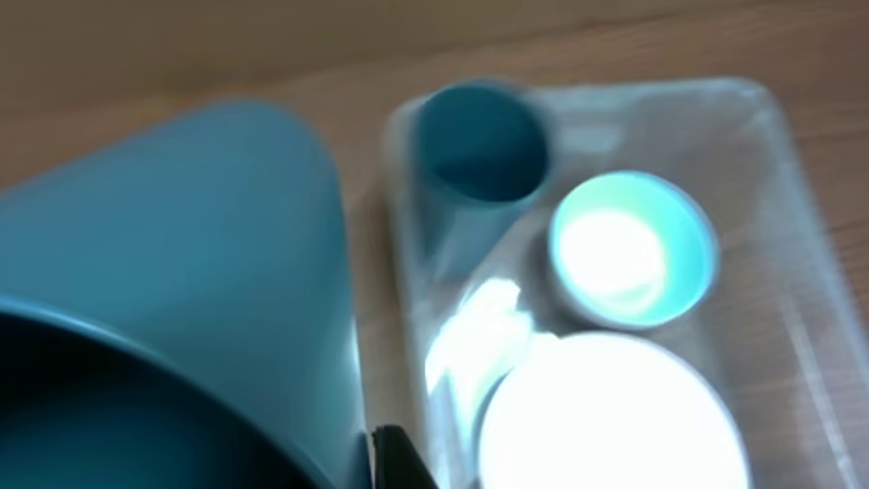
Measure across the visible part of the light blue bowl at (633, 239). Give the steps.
Actual span ≈ 12.4 cm
Edges: (633, 172), (633, 329)
Span in the image = 329 - 172 = 157 px
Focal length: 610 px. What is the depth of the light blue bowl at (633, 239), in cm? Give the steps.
Depth = focal length × actual span / span in the image = 610 × 12.4 / 157 = 48.2 cm
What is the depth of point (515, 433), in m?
0.447
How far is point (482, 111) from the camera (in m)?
0.397
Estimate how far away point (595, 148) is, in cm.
47.2
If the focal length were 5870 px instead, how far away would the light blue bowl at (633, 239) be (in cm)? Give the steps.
Depth = focal length × actual span / span in the image = 5870 × 12.4 / 157 = 463.6 cm
